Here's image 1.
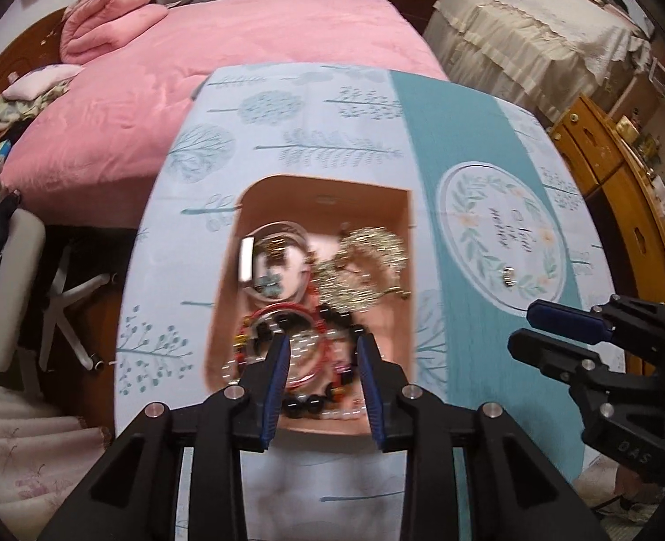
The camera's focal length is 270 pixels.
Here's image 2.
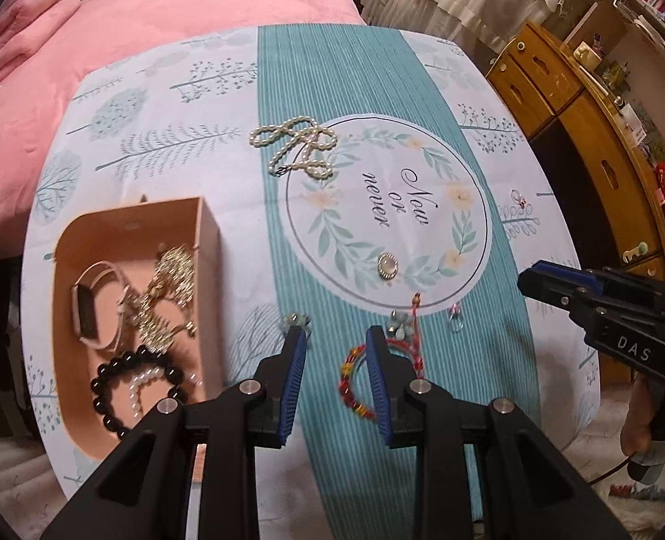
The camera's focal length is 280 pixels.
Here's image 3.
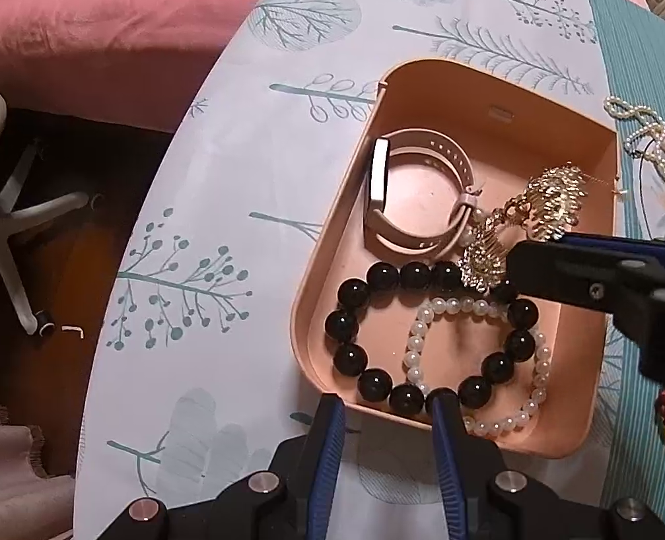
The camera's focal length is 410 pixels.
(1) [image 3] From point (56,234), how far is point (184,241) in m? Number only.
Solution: 0.972
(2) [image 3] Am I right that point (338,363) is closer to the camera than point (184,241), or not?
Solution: Yes.
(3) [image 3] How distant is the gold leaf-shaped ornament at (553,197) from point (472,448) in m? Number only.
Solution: 0.157
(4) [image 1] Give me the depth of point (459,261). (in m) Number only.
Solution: 0.243
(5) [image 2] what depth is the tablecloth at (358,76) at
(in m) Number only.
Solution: 0.278
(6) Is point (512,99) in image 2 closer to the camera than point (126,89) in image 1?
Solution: No.
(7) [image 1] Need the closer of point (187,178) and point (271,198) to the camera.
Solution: point (271,198)
